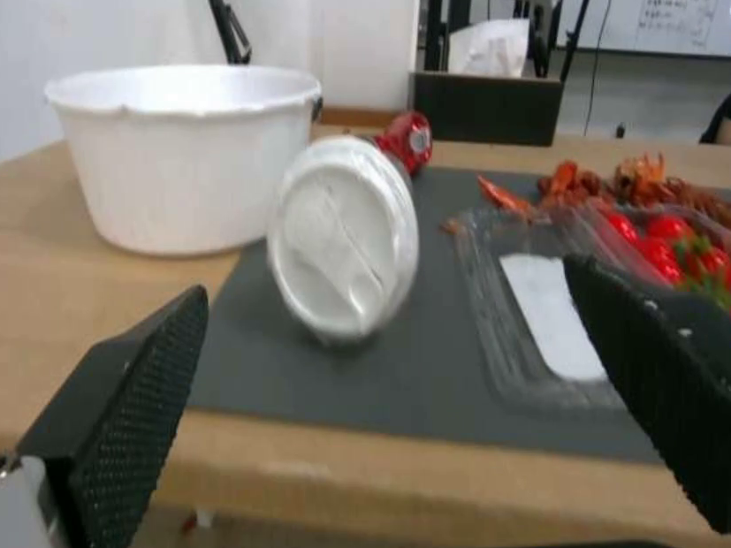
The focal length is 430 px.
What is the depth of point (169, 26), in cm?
76.8
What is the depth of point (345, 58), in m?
0.733
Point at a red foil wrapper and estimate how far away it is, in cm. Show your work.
Position in the image: (407, 139)
Opposite edges: (391, 122), (429, 159)
Apparent span = √((429 − 391)² + (159 − 122)²) = 53 px
Physical span ≈ 5.8 cm
Depth = focal length × physical span ÷ apparent span = 430 × 5.8 ÷ 53 = 47.1 cm
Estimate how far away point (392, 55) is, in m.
0.723
